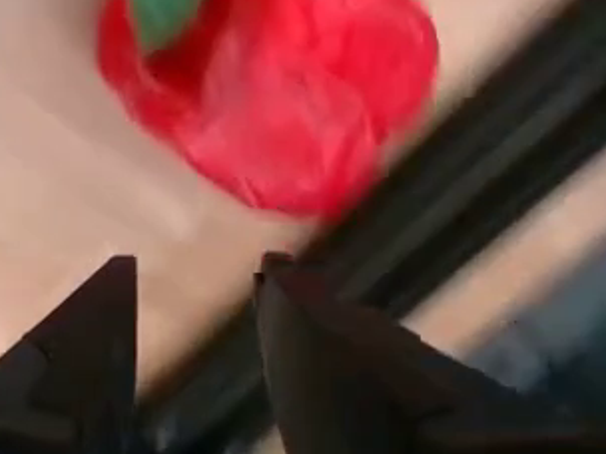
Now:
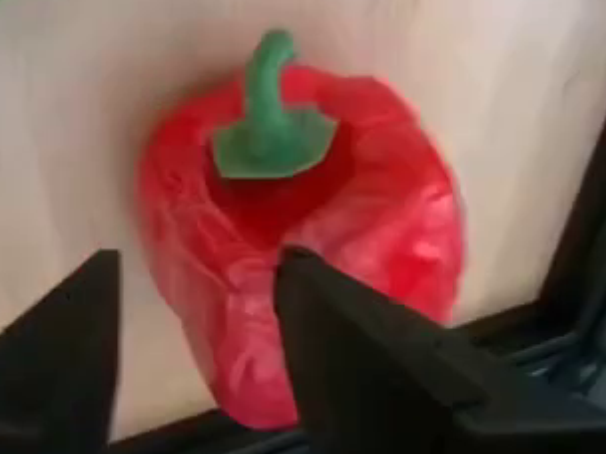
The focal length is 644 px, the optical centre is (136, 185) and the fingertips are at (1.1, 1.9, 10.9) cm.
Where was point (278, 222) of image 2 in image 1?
[195, 68]
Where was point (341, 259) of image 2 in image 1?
[250, 81]
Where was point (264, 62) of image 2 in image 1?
out of view
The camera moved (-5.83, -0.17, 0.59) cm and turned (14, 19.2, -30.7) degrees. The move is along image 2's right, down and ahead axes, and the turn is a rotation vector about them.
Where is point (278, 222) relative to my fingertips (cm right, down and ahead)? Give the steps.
Same point in image 1: (195, 68)
Lens distortion: small
Corrected for the turn = (195, 68) rotated by (-14, -19.2, 30.7) degrees = (-4, 209)
Disparity in x = -4 - 278 = -282 px
Pixels from centre = -4 - 136 = -140 px
Depth = (focal length * move right - pixels from centre * move ahead) / disparity = (644 * (-5.83) - (-140) * 0.59) / (-282) = (-3754.52 - (-82.6)) / (-282) = -3671.92 / (-282) = 13.0 cm
Right of the camera = (x - centre x) * depth / focal length = (278 - 136) * 13.0 / 644 = 2.9 cm
Down from the camera = (y - centre y) * depth / focal length = (222 - 185) * 13.0 / 644 = 0.7 cm
Offset = (right, down, depth) - fingertips = (2.9, 0.7, 13.0) - (1.1, 1.9, 10.9) = (1.8, -1.2, 2.1) cm
Between the fingers? no
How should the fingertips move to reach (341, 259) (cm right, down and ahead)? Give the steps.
Same point in image 1: (250, 81)
Lens distortion: small
Corrected for the turn = (250, 81) rotated by (-14, -19.2, 30.7) degrees = (36, 249)
Disparity in x = 36 - 341 = -305 px
Pixels from centre = 36 - 136 = -100 px
Depth = (focal length * move right - pixels from centre * move ahead) / disparity = (644 * (-5.83) - (-100) * 0.59) / (-305) = (-3754.52 - (-59)) / (-305) = -3695.52 / (-305) = 12.1 cm
Right of the camera = (x - centre x) * depth / focal length = (341 - 136) * 12.1 / 644 = 3.9 cm
Down from the camera = (y - centre y) * depth / focal length = (259 - 185) * 12.1 / 644 = 1.4 cm
Offset = (right, down, depth) - fingertips = (3.9, 1.4, 12.1) - (1.1, 1.9, 10.9) = (2.8, -0.5, 1.2) cm
Between the fingers? maybe
